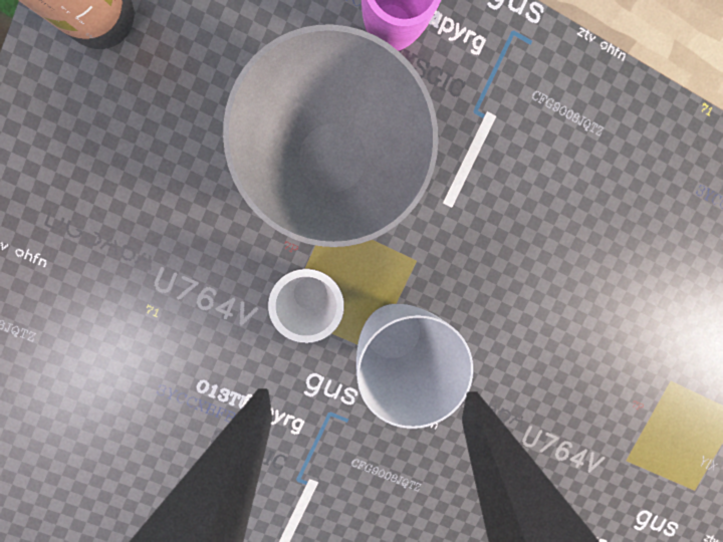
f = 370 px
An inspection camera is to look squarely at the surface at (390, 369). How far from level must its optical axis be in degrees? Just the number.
12
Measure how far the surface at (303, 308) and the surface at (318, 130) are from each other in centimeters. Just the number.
13.1
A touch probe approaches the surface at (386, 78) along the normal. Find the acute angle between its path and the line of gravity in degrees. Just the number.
67
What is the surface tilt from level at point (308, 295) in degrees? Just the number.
0
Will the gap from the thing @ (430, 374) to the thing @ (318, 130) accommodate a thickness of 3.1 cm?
Yes.
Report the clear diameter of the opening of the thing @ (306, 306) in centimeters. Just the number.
3.8
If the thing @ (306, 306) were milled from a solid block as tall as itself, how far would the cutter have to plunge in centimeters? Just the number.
4.5
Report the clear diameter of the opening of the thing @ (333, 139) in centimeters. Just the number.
11.7
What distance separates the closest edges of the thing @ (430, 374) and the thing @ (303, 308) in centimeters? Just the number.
1.6
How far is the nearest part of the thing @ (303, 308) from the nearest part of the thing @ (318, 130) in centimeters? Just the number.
1.7
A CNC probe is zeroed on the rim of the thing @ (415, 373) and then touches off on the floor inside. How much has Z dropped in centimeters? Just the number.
8.0
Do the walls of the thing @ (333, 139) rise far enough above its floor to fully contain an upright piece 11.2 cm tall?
No.
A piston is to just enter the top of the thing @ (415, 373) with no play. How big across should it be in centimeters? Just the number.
6.4
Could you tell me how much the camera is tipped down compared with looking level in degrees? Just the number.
82
